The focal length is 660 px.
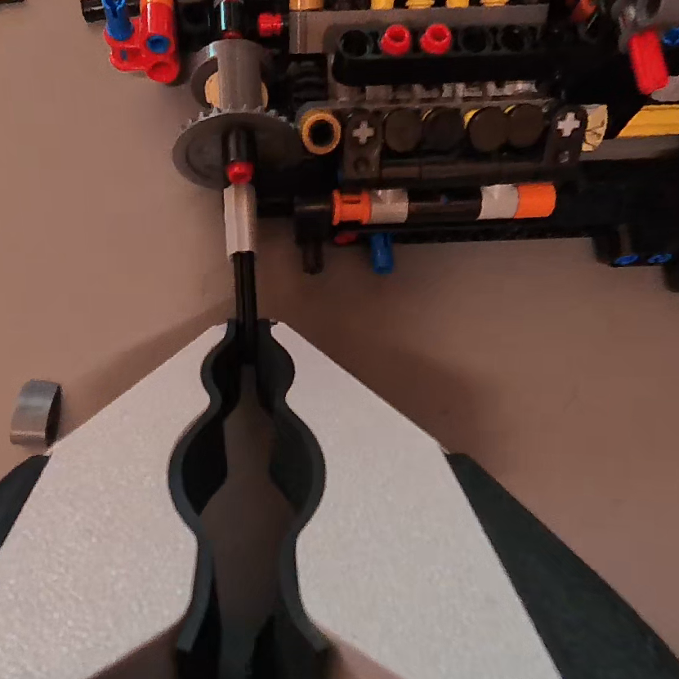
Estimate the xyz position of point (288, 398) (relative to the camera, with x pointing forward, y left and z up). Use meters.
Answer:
(0.106, 0.009, -0.010)

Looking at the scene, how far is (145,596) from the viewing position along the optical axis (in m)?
0.069

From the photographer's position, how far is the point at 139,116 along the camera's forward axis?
16.5 cm

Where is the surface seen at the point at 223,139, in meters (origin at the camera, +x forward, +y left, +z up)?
(0.138, 0.026, 0.041)

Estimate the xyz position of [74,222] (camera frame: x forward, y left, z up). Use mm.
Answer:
(154, 66, 28)

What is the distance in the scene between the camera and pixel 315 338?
0.514 ft

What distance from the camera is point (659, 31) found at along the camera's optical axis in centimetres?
13.4

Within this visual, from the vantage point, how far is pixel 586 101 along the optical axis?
15.3 cm

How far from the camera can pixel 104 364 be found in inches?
5.77

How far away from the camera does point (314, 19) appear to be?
0.143 meters

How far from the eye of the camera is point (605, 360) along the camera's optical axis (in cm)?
16.7

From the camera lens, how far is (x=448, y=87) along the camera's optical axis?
15.0cm

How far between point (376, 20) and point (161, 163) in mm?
58
